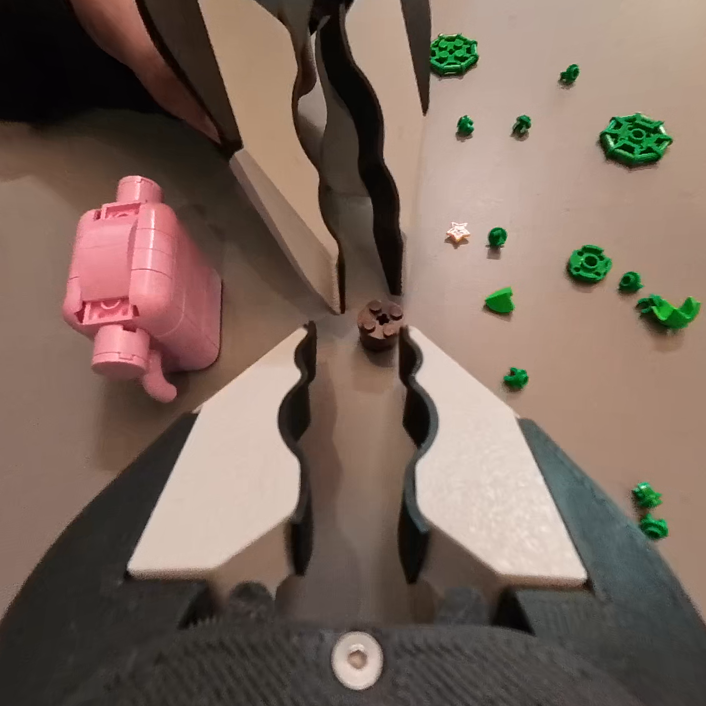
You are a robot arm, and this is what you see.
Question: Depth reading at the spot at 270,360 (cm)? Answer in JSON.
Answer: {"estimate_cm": 11.2}

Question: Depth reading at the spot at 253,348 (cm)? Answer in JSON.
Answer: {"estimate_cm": 17.8}

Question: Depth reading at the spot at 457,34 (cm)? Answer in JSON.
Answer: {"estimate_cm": 23.2}

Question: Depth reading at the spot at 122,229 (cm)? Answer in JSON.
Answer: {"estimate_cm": 14.1}

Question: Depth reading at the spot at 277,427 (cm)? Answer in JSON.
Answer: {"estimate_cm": 8.9}

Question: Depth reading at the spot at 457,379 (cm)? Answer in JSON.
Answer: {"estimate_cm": 10.4}

